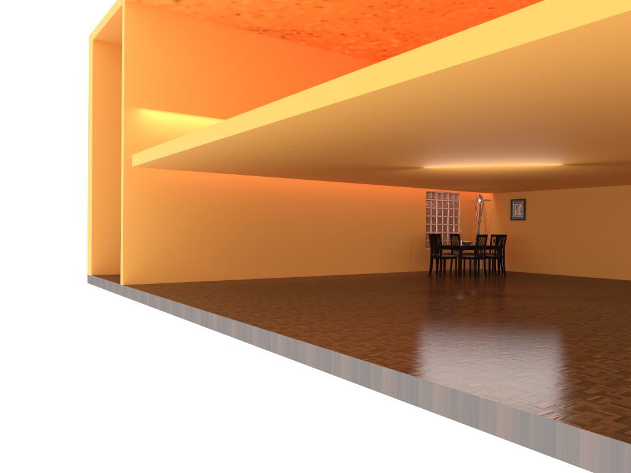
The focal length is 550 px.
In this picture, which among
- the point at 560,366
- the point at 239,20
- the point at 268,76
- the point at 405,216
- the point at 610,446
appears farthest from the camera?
the point at 405,216

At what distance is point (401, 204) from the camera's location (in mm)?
11273

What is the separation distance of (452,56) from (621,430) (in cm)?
196

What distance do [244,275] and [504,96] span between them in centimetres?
640

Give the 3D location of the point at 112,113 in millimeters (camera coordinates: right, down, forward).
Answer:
(-3690, -2234, 9932)

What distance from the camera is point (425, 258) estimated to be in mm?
11686

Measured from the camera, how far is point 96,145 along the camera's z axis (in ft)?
32.1

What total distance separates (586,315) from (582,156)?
6.14ft

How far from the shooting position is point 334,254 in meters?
10.3

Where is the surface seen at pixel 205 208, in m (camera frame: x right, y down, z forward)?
(-1.78, -0.45, 8.83)

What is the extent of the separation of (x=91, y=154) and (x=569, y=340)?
8.47 meters

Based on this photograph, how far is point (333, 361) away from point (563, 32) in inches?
95.7

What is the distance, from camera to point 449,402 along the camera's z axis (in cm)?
292

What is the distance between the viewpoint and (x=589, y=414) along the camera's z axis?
8.20ft

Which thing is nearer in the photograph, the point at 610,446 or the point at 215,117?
the point at 610,446

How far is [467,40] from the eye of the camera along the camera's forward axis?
9.28ft

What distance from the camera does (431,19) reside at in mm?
8627

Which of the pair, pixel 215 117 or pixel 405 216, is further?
pixel 405 216

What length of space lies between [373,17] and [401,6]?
0.56m

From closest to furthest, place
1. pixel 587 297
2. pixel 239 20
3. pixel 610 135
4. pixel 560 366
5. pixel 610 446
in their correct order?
pixel 610 446 < pixel 560 366 < pixel 610 135 < pixel 587 297 < pixel 239 20

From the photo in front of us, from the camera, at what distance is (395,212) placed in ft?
36.7

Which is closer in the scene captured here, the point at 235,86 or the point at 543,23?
the point at 543,23

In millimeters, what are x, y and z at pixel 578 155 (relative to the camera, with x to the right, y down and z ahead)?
(2976, -915, 6173)
